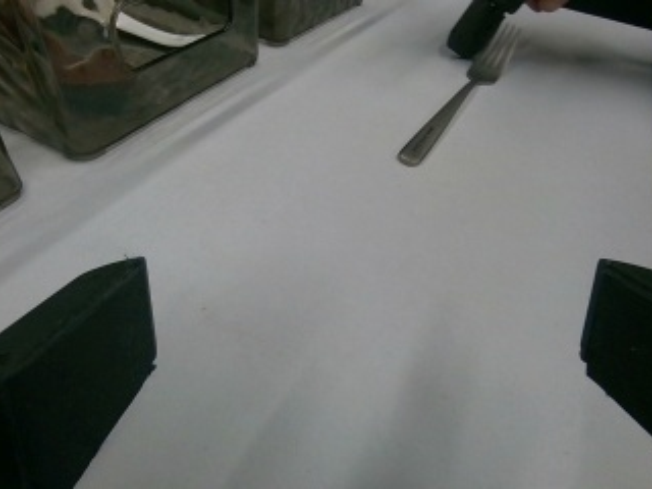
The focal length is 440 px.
Camera distance of the fork at <447, 109> (cm)? A rough figure will do. Tell me briefly.
Answer: Approximately 28 centimeters.
Work out how much farther the surface at <540, 27> lies from the camera than the surface at <418, 459> does. Use cm. A rough figure will do. Tell me briefly.
Answer: Just about 29 centimeters.
I need to know which of the surface at <520, 304> and the surface at <198, 68> is farther from the camera. Tell me briefly.
Answer: The surface at <198, 68> is further away.
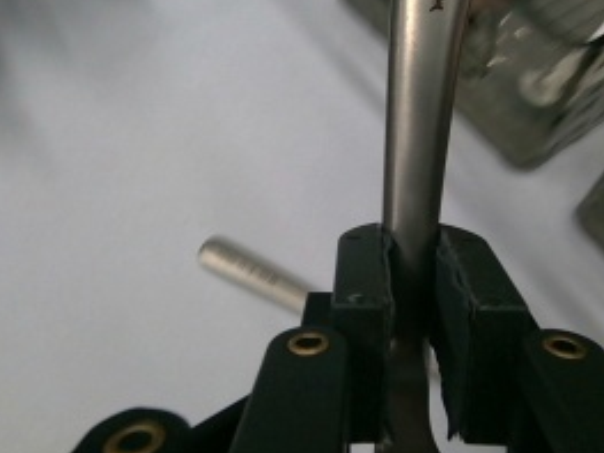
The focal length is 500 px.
Camera distance of the knife at <419, 125> (cm)? A rough figure will do. Tell me briefly.
Answer: Approximately 8 centimeters.
Work out how much farther the surface at <51, 336> lies from the camera than the surface at <405, 139> does. Use cm. A rough figure will do. Tell me briefly.
Answer: Just about 13 centimeters.
I need to know which of the surface at <86, 311> and the surface at <494, 396> is farther from the camera. Tell me briefly.
Answer: The surface at <86, 311> is further away.
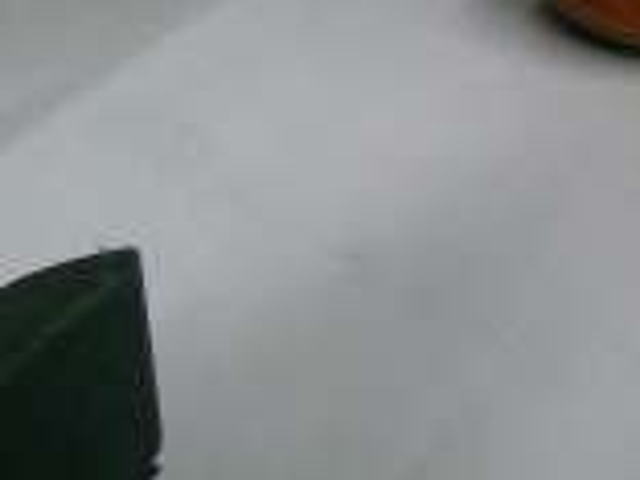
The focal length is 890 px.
Camera distance of the surface at <523, 108> (cm)? A rough figure will do. Tell me briefly.
Answer: Approximately 18 centimeters.
I need to know which of the surface at <47, 346> and the surface at <535, 182> is farther from the camera. Tell me briefly.
Answer: The surface at <535, 182> is further away.
